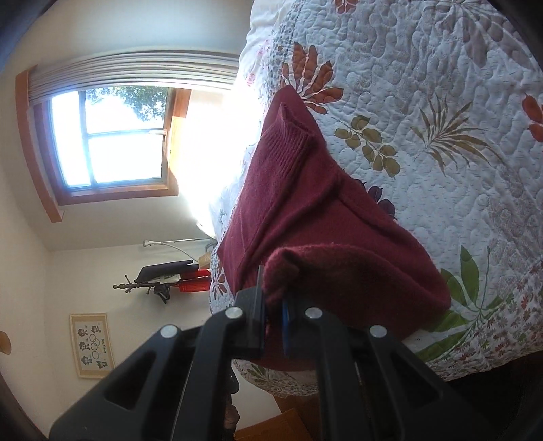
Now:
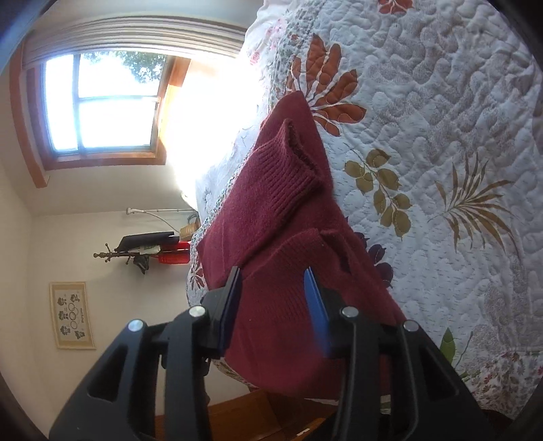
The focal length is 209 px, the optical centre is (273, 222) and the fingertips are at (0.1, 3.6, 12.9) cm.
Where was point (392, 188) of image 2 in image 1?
[377, 141]
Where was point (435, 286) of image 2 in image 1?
[435, 209]
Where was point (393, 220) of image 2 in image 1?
[383, 165]
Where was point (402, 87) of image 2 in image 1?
[366, 64]
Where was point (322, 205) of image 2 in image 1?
[319, 158]
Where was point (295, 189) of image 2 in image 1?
[296, 150]
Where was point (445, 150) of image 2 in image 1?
[411, 100]
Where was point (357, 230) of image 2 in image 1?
[355, 178]
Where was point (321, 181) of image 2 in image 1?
[314, 137]
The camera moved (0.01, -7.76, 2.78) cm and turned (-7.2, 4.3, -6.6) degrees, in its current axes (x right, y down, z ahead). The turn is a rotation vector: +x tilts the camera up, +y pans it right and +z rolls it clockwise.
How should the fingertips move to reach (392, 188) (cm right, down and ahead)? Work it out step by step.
In image 1: (377, 141)
Lens distortion: too large to triangulate
Depth by eye ≈ 19.2 cm
Right of the camera ≈ 12.6 cm
Down from the camera ≈ -3.6 cm
From the fingertips = (right, down, depth) - fingertips = (12.6, -3.6, 19.2) - (0.1, 3.6, 12.9) = (12.5, -7.2, 6.3) cm
Between the fingers? no
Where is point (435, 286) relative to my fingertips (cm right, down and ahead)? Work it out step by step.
In image 1: (435, 209)
Lens distortion: too large to triangulate
Depth by eye ≈ 14.8 cm
Right of the camera ≈ 15.6 cm
Down from the camera ≈ 6.2 cm
From the fingertips = (right, down, depth) - fingertips = (15.6, 6.2, 14.8) - (0.1, 3.6, 12.9) = (15.5, 2.6, 1.9) cm
Between the fingers? no
